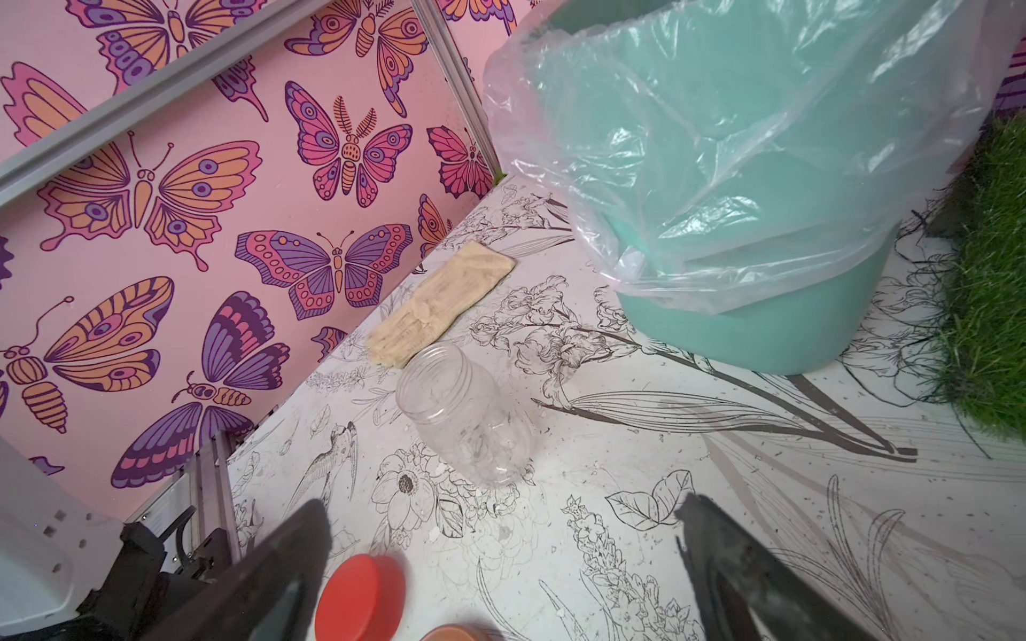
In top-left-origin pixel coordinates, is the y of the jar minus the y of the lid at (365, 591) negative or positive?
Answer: Negative
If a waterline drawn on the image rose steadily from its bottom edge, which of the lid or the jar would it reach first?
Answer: The lid
